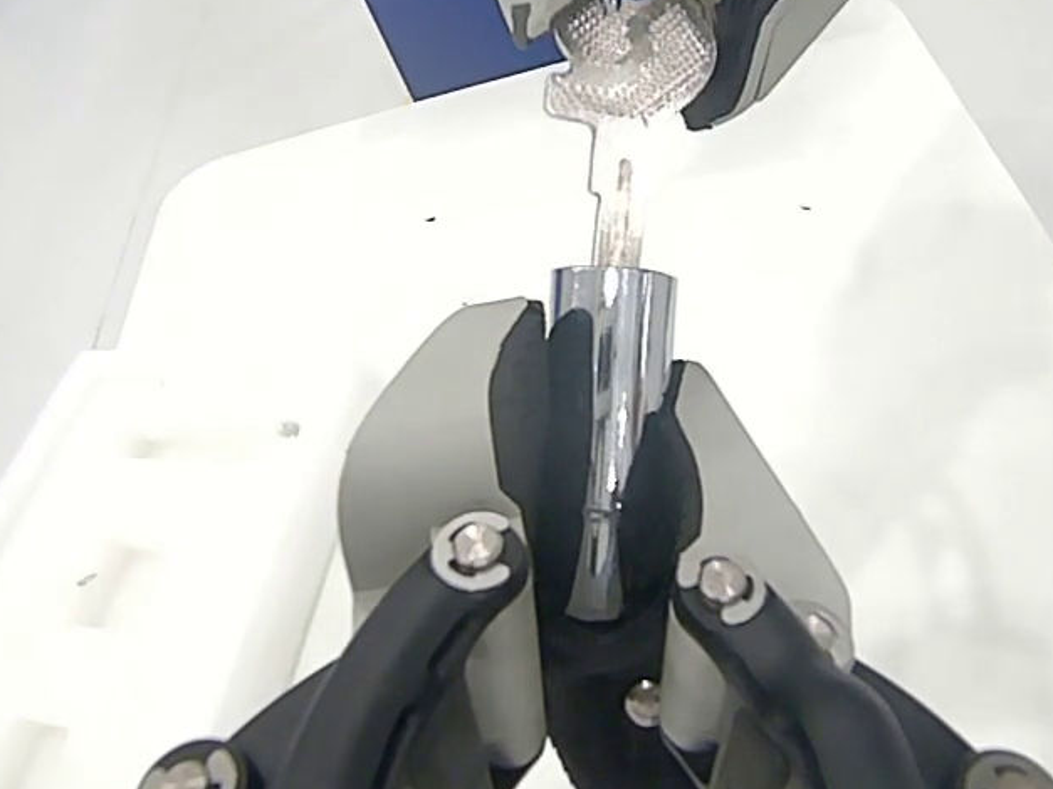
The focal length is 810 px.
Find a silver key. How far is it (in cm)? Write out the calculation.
Position in the image: (637, 52)
Edges: (545, 94), (676, 114)
Apparent size = √((676 − 545)² + (114 − 94)²) = 133 px
Physical size ≈ 1.9 cm
Distance from the camera = focal length × physical size / apparent size = 810 × 1.9 / 133 = 11.6 cm
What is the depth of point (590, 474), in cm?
10.9
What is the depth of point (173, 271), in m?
0.597
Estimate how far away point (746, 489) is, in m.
0.099
